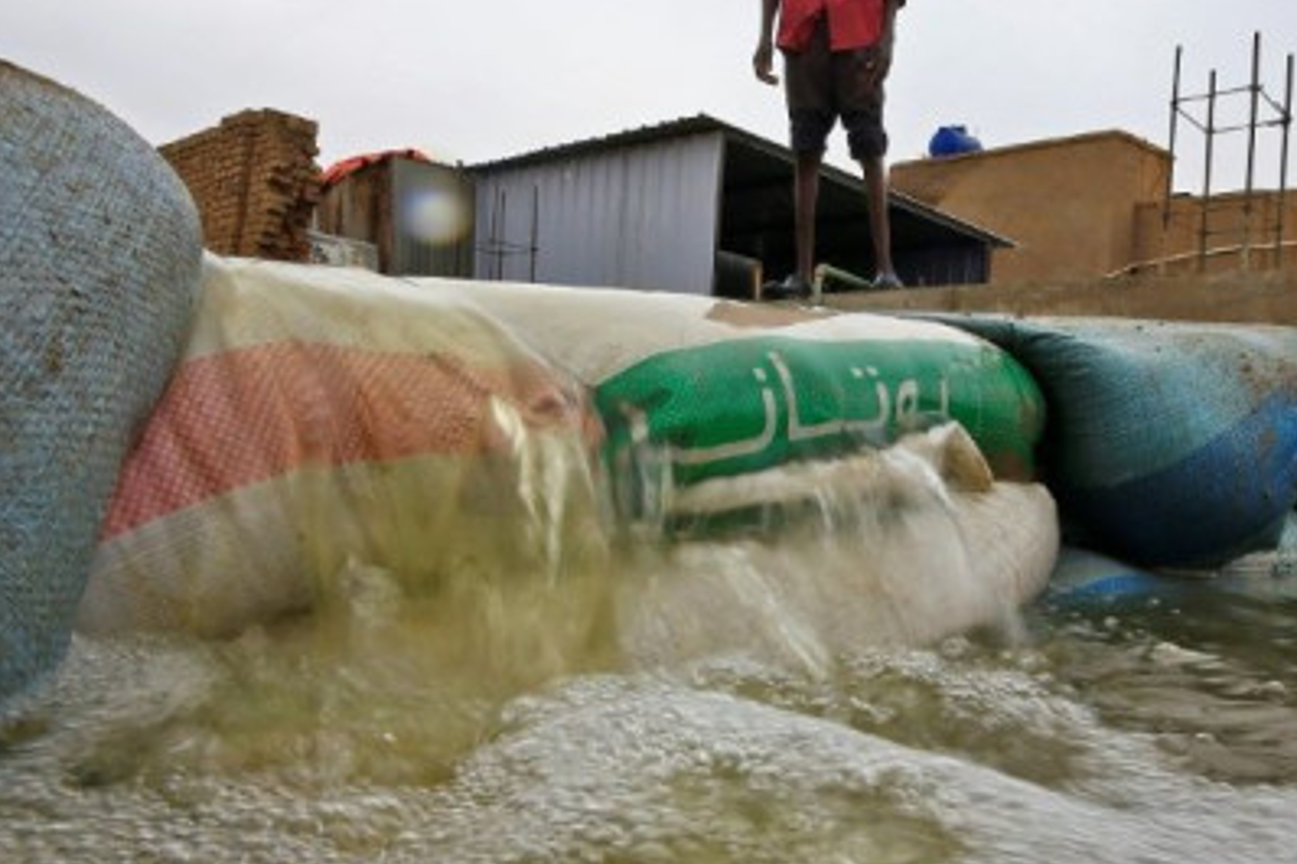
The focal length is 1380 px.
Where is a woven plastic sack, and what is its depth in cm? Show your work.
Location: (764, 379)
Opposite edges: (438, 282), (1044, 412)
Apparent span = √((1044 − 438)² + (412 − 282)²) = 620 px
Real span ≈ 82.0 cm
Distance from the camera = focal length × real span ÷ apparent span = 1380 × 82.0 ÷ 620 = 182.5 cm
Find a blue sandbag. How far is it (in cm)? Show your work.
Location: (1165, 435)
Opposite edges: (940, 321), (1295, 493)
Apparent span = √((1295 − 940)² + (493 − 321)²) = 394 px
Real span ≈ 65.0 cm
Distance from the camera = focal length × real span ÷ apparent span = 1380 × 65.0 ÷ 394 = 227.7 cm
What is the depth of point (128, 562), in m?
1.407
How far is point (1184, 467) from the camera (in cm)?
224.3
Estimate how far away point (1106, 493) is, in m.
2.261
